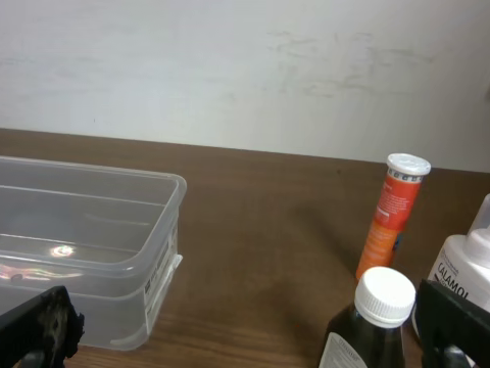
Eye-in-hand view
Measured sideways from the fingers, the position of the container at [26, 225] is 8.9 inches left.
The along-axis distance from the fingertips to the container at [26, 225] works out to 9.2 inches.
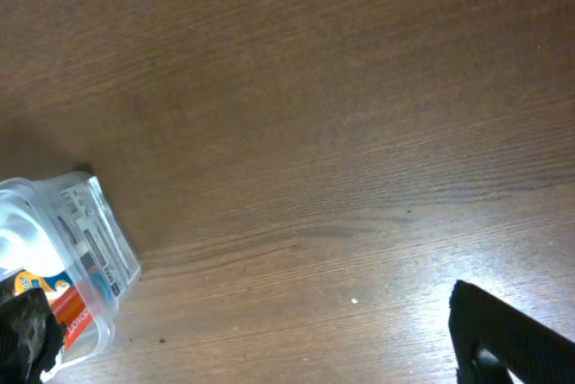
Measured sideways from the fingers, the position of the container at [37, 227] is 5.0 inches left.
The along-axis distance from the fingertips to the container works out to 5.3 inches.
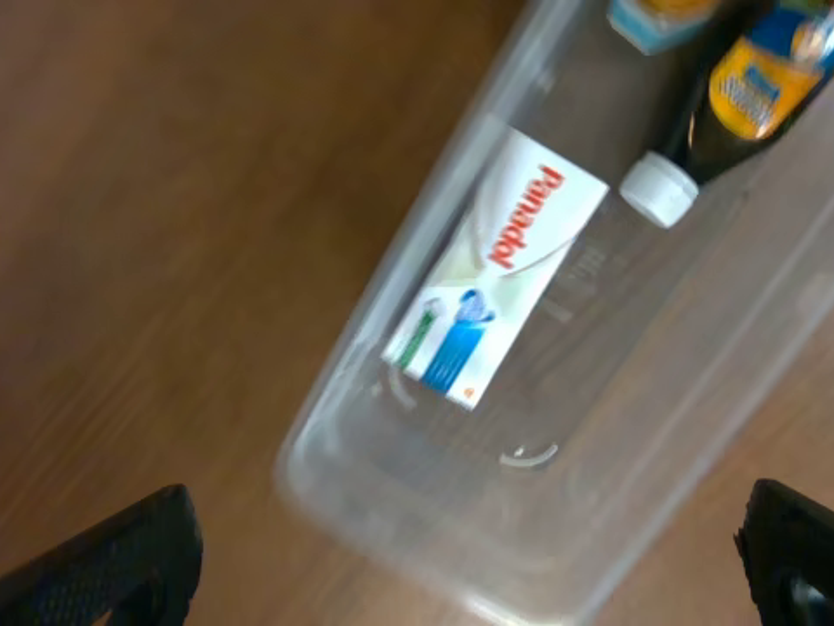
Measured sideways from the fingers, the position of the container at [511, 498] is 0.8 inches right.
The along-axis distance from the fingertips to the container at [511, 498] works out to 6.6 inches.
